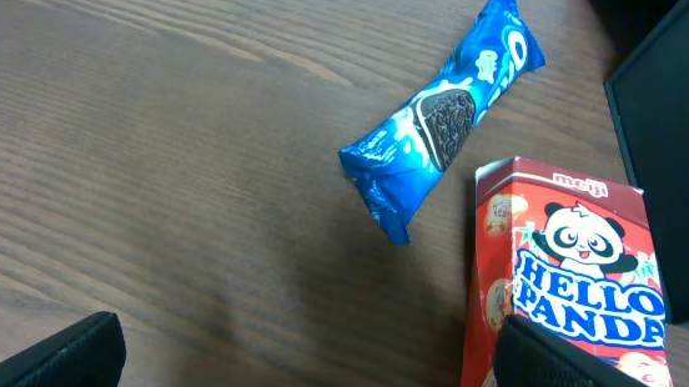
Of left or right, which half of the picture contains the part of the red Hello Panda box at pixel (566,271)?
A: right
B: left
A: right
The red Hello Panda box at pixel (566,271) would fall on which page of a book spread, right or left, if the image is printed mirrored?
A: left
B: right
A: left
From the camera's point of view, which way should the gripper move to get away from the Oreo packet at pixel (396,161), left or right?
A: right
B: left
B: left
